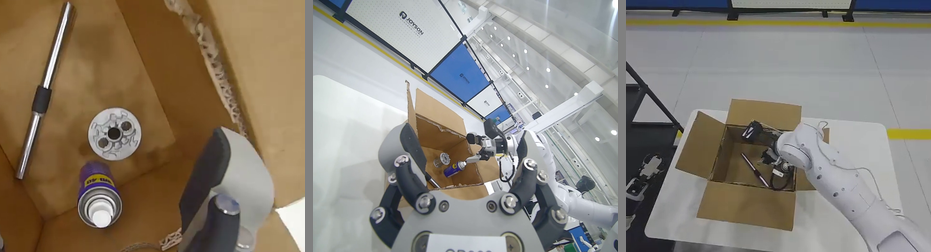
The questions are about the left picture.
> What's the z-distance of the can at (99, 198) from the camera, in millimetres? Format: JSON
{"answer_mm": 217}
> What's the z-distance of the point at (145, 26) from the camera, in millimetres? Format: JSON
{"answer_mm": 245}
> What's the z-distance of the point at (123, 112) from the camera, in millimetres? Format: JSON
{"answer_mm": 255}
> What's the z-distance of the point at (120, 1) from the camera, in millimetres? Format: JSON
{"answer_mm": 276}
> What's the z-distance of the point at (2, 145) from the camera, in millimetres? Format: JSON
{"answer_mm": 271}
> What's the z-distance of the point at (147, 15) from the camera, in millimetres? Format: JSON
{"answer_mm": 228}
